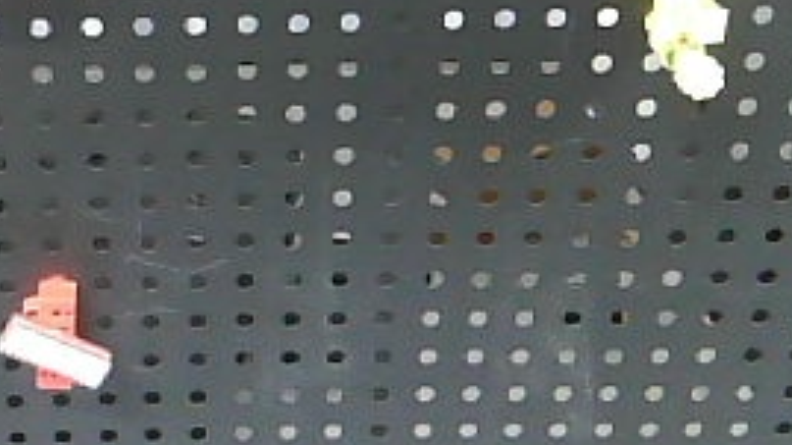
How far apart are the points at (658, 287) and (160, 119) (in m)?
0.178
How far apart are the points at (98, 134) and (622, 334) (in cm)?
19.2
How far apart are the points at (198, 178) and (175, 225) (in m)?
0.019
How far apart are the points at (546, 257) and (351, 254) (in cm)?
6.4
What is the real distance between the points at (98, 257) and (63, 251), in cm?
1.2
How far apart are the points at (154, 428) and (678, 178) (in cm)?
19.7
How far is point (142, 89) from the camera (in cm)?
45.1
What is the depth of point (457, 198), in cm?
46.9
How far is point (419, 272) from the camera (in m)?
0.481
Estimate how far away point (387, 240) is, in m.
0.477
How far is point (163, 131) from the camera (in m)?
0.457
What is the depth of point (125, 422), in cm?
50.6
